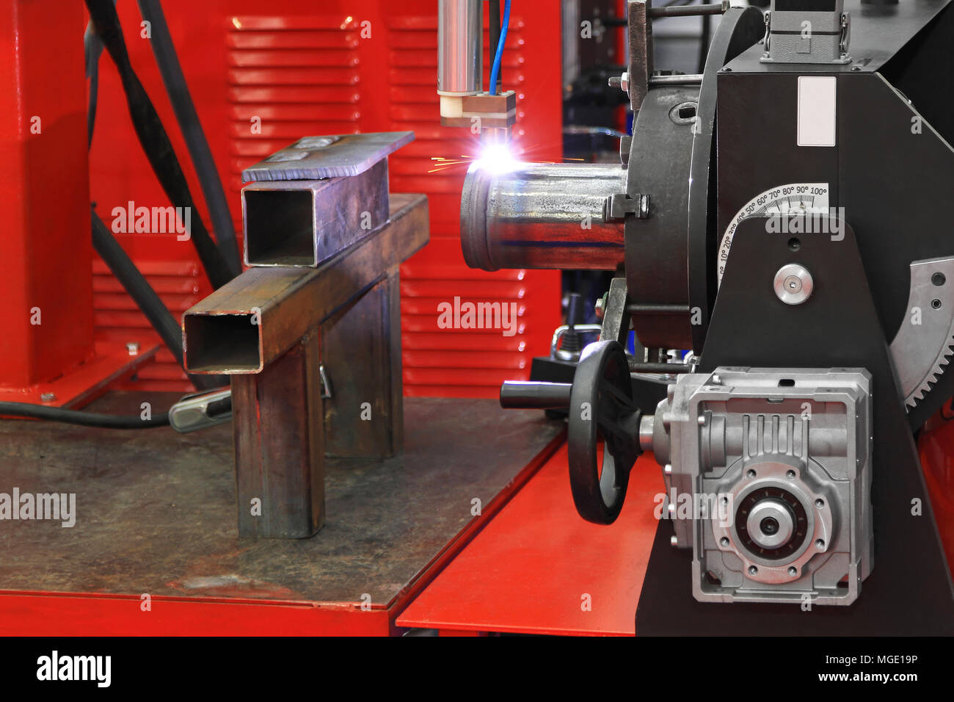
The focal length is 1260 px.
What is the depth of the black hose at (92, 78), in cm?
209.2
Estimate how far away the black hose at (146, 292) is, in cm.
211.9
